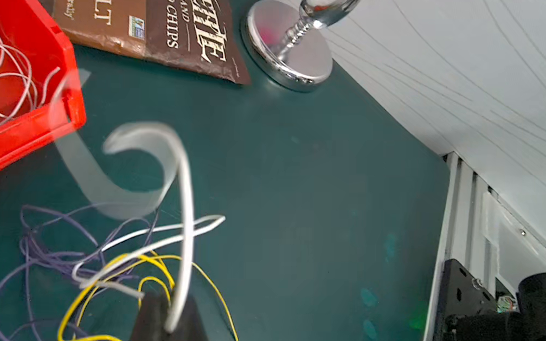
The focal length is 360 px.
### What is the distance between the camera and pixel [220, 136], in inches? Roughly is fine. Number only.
16

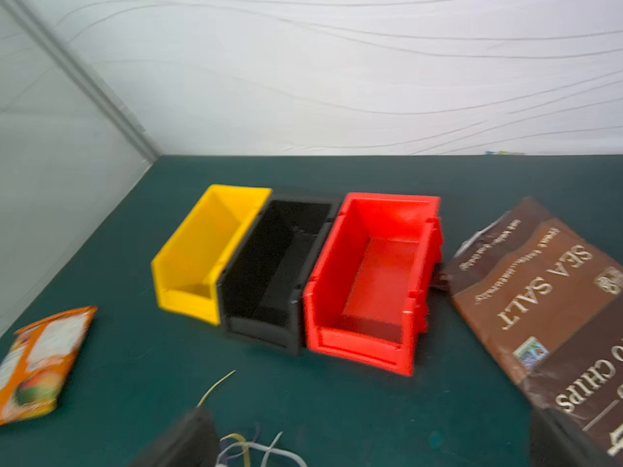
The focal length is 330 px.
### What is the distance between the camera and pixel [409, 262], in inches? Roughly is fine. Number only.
17

